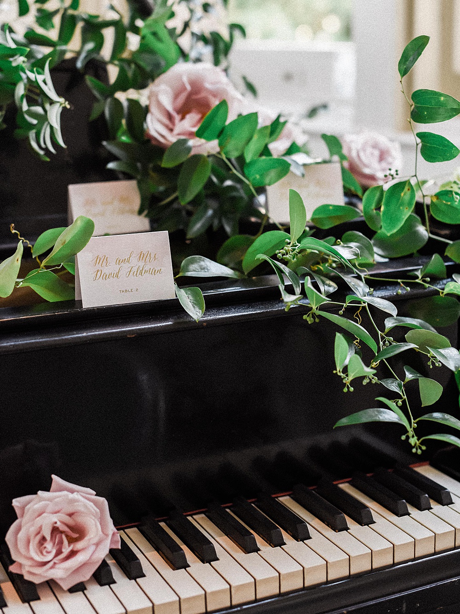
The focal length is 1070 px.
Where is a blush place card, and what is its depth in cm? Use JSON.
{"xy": [125, 269], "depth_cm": 93.1}
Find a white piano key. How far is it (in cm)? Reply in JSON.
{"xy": [402, 523], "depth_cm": 96.0}
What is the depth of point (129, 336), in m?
0.912
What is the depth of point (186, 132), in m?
1.125
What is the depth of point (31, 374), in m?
0.898
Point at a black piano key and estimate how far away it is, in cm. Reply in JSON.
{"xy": [425, 484], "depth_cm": 101.6}
